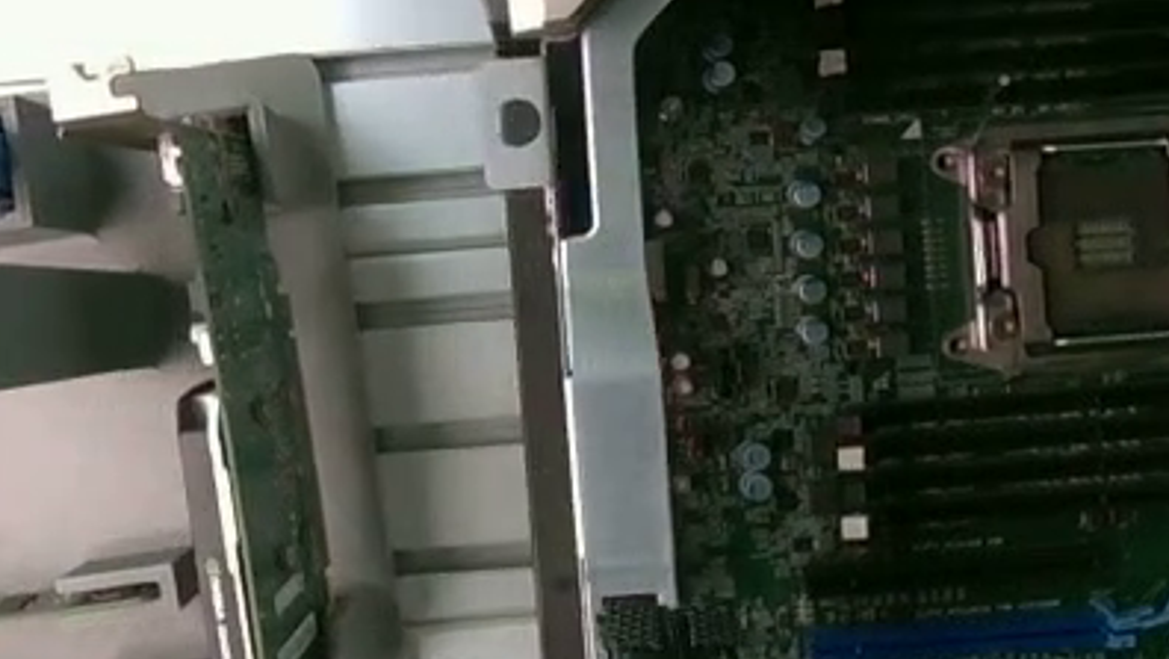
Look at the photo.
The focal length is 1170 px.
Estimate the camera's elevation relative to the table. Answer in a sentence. The lens's height over the table is 36.9 centimeters.
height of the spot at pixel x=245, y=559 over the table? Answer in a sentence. The spot at pixel x=245, y=559 is 8.0 centimeters above the table.
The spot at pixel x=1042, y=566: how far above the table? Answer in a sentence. The spot at pixel x=1042, y=566 is 1.5 centimeters above the table.
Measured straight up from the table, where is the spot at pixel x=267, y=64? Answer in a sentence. Relative to the table, the height of the spot at pixel x=267, y=64 is 0.0 centimeters.
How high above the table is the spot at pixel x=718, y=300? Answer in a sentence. The spot at pixel x=718, y=300 is 1.6 centimeters above the table.
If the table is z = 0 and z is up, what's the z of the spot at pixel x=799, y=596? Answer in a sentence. Measured up from the table, the spot at pixel x=799, y=596 is at 1.5 centimeters.
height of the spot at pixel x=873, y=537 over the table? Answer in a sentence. Measured up from the table, the spot at pixel x=873, y=537 is at 1.9 centimeters.
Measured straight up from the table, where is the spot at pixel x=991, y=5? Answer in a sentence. Relative to the table, the height of the spot at pixel x=991, y=5 is 1.6 centimeters.
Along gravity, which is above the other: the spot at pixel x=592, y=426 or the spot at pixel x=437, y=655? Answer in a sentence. Of the spot at pixel x=592, y=426 and the spot at pixel x=437, y=655, the spot at pixel x=592, y=426 is higher.
